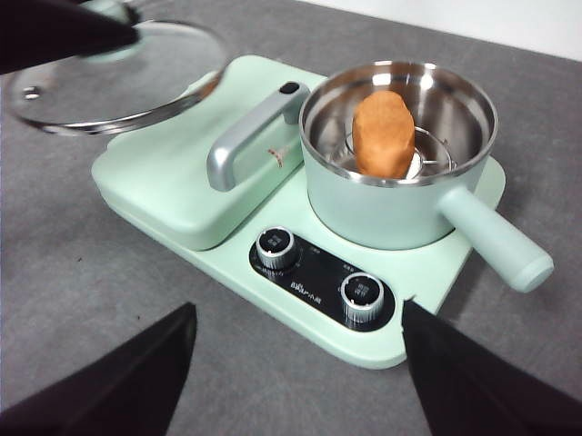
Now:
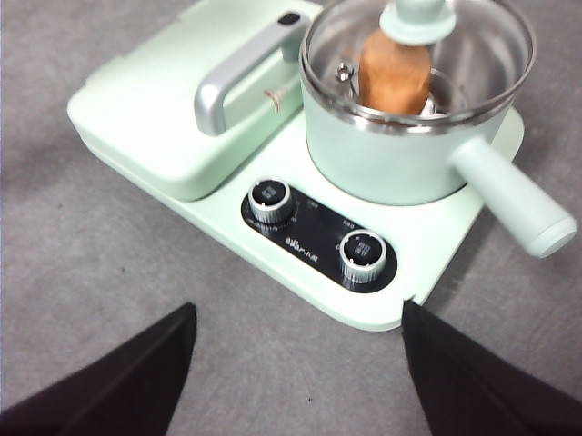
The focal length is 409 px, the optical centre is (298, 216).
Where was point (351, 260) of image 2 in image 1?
[352, 300]
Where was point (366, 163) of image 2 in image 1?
[361, 212]
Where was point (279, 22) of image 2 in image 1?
[281, 91]
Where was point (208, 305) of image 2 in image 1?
[219, 350]
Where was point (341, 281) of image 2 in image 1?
[343, 321]
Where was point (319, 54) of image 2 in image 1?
[316, 119]
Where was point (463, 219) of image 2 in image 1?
[454, 260]
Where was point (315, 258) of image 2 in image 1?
[318, 300]
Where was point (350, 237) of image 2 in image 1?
[350, 279]
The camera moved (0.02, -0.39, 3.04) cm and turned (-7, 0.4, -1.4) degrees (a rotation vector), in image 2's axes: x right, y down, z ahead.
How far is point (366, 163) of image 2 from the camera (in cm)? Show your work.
In image 1: (361, 212)
Lens distortion: small
Without the rotation = (361, 212) rotated by (7, -0.4, 1.4) degrees = (359, 163)
Parallax in x = 359 - 366 = -7 px, too small to triangulate
Depth by eye ~ 29.6 cm
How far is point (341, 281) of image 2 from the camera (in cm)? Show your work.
In image 1: (343, 321)
Lens distortion: small
Without the rotation = (343, 321) rotated by (7, -0.4, 1.4) degrees = (337, 270)
Parallax in y = 270 - 281 = -11 px
Pixels from centre = 270 - 216 = 54 px
Depth = (focal length * move down - pixels from centre * move ahead) / parallax = (409 * (-0.39) - 54 * 3.04) / (-11) = (-159.51 - 164.16) / (-11) = -323.67 / (-11) = 29.4 cm
